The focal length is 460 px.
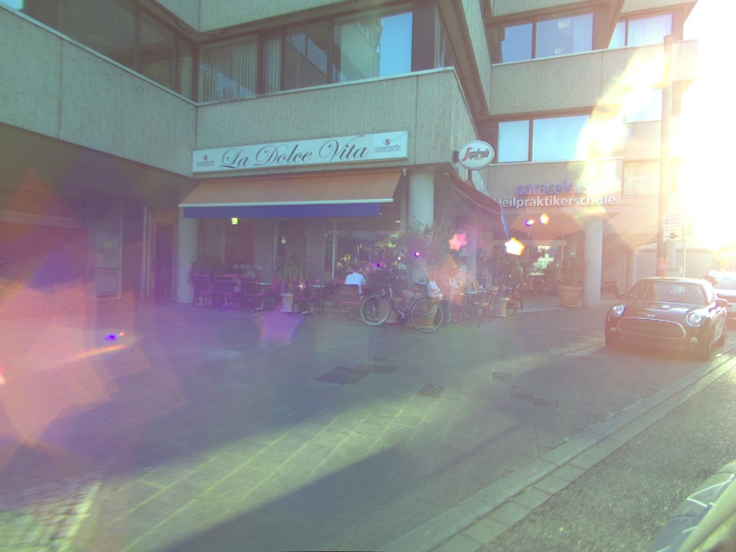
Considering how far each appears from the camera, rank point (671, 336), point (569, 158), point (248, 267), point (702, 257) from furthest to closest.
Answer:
point (702, 257), point (569, 158), point (248, 267), point (671, 336)

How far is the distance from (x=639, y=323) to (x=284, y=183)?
8.20m

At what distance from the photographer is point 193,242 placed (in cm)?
1309

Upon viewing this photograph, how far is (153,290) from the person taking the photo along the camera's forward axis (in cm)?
1492

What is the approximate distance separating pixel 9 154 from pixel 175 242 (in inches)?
207

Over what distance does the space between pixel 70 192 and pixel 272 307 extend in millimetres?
6336

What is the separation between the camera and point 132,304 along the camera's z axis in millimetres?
11888

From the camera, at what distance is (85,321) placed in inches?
333

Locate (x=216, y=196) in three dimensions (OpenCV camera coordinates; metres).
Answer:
(-3.95, -2.00, 11.64)

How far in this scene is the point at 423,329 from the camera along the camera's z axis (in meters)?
9.51

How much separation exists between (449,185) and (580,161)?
292 inches

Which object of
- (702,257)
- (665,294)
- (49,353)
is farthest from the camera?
(702,257)

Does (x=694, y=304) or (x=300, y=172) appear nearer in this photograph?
(x=694, y=304)

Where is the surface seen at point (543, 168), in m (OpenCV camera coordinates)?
(6.77, -4.05, 18.31)

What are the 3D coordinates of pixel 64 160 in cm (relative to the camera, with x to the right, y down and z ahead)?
(-702, -258, 1003)

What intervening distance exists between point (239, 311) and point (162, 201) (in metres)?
5.70

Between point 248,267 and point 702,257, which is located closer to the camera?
point 248,267

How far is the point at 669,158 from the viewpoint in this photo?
20987 mm

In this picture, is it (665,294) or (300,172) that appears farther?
(300,172)

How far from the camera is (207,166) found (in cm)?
1200

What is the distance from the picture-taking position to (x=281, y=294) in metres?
12.1

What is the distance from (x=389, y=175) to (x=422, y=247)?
1.84 metres

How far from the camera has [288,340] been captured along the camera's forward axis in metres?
7.68
